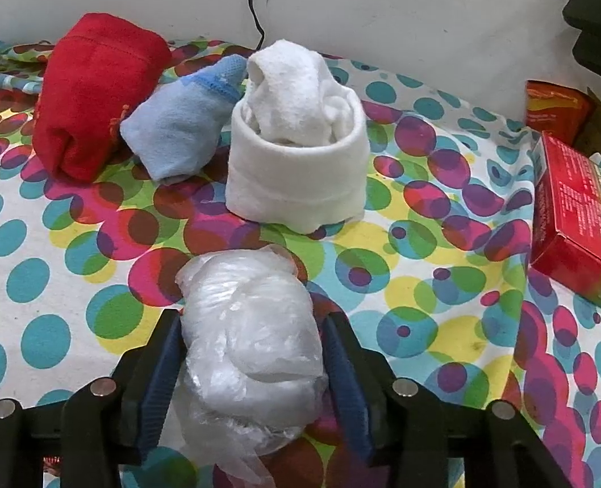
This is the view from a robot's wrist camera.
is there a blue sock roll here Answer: Yep.
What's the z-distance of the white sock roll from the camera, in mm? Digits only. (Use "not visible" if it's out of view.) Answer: 116
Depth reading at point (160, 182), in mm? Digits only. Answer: 149
